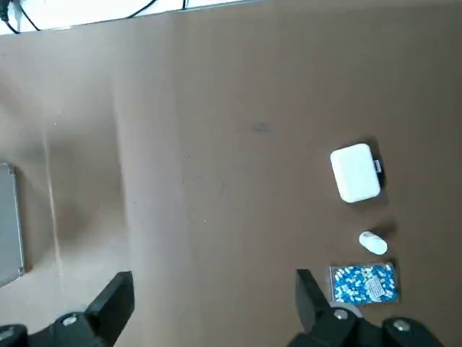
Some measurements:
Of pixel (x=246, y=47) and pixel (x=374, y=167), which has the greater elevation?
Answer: Pixel (x=374, y=167).
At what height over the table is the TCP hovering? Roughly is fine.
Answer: 0.43 m.
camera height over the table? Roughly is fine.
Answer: 0.59 m.
